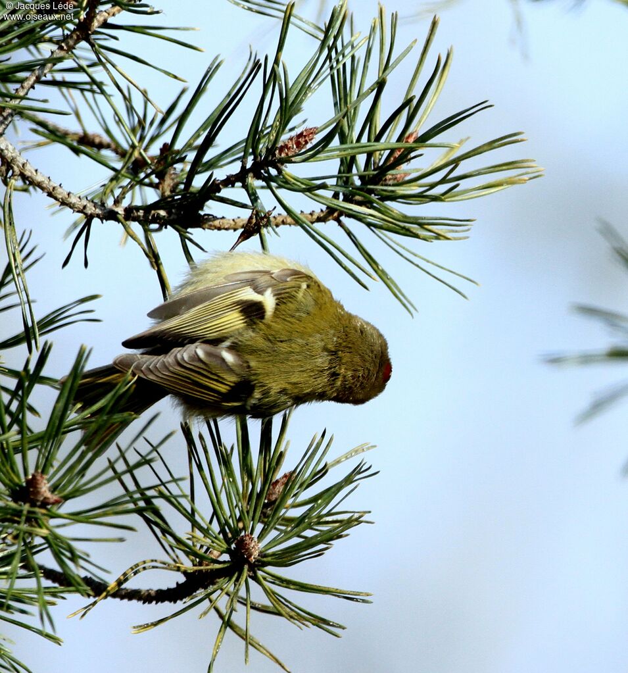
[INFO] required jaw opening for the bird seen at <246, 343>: 5 centimetres
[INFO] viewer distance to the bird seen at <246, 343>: 41 centimetres
